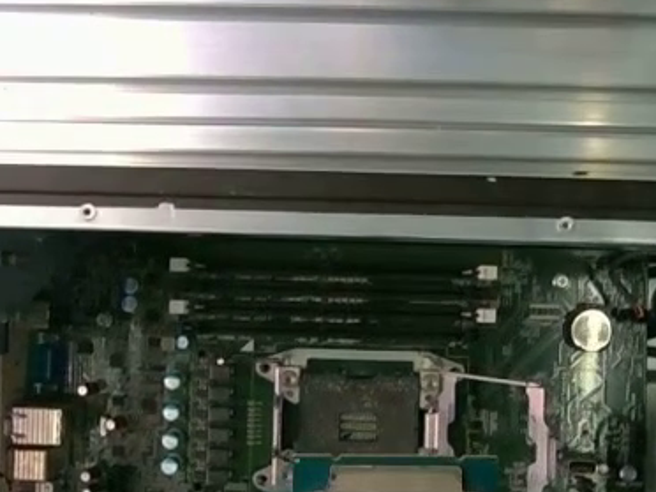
Question: Find which of the spot at (74, 247) and the spot at (394, 224) lies farther from the camera.
Answer: The spot at (74, 247)

Question: Find which of the spot at (544, 159) and the spot at (279, 223) lies farther from the camera.
Answer: The spot at (544, 159)

Question: Find which of the spot at (200, 401) and the spot at (80, 180) lies farther from the camera.
Answer: The spot at (200, 401)

Question: What's the depth to the spot at (210, 36)?
Answer: 38.4 centimetres

Question: Give the 3D distance separating the spot at (80, 180) and the spot at (74, 247).
Answer: 15.5 centimetres

Question: I want to know how far the spot at (544, 159) is from the spot at (279, 223).
Answer: 21.7 centimetres

